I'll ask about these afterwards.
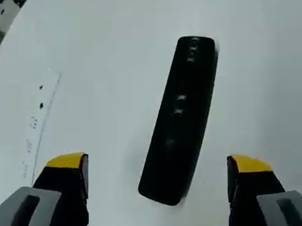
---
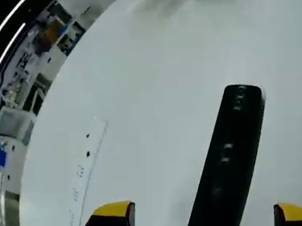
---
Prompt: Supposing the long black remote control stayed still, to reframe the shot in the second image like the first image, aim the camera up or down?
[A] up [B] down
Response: B

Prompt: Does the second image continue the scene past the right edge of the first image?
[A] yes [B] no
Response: B

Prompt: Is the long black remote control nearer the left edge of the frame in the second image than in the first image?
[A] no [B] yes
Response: A

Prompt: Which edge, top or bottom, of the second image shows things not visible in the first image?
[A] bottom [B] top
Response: B

